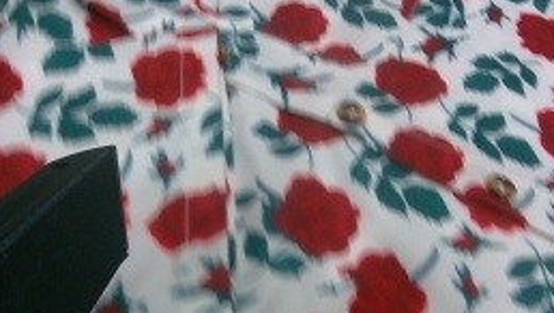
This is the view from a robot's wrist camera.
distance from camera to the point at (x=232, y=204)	6.7 inches
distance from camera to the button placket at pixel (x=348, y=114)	7.8 inches
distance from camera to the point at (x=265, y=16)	9.4 inches
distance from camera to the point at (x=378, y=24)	9.5 inches
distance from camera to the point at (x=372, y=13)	9.7 inches
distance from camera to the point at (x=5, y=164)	6.9 inches
